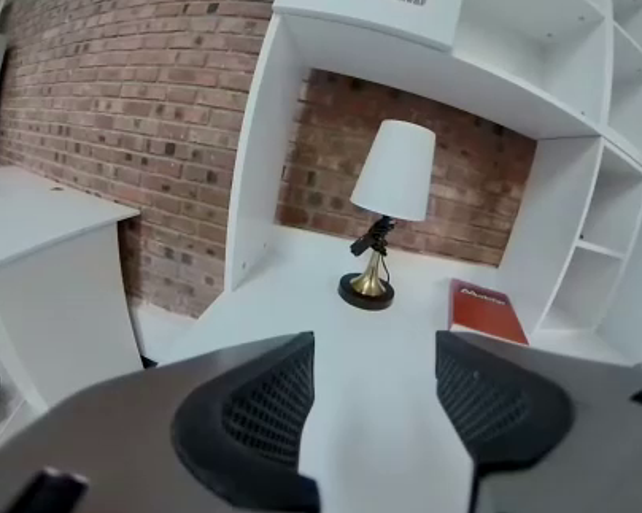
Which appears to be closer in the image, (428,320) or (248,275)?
(428,320)

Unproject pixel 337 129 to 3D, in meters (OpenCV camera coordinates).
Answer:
(0.036, -0.355, 0.613)

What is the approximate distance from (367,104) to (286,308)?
564 mm

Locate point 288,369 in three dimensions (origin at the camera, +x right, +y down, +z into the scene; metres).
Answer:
(-0.013, 0.041, 0.087)

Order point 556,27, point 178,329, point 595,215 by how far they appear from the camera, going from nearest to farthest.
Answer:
point 556,27, point 595,215, point 178,329

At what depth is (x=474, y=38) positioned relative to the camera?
0.395 m

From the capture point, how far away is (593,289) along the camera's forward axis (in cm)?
44.2

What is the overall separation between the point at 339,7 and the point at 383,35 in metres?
0.086

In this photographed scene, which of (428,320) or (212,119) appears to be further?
(212,119)

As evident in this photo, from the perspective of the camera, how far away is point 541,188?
1.496 ft

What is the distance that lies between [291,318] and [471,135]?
689 mm

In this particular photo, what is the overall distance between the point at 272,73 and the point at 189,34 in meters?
0.556

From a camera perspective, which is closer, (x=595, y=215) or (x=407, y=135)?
(x=407, y=135)

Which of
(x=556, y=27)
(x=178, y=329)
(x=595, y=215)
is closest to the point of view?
(x=556, y=27)

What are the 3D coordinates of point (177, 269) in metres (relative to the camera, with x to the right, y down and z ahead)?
(-0.530, 0.059, 0.867)

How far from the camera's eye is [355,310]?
501 mm

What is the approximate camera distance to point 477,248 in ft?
2.270

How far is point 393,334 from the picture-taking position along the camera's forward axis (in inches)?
17.45

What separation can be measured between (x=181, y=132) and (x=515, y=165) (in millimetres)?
1087

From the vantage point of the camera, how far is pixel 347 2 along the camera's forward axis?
24.5 centimetres

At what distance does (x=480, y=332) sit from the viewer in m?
0.408

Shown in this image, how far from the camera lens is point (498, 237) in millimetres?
668

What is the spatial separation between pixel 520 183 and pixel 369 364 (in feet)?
2.402
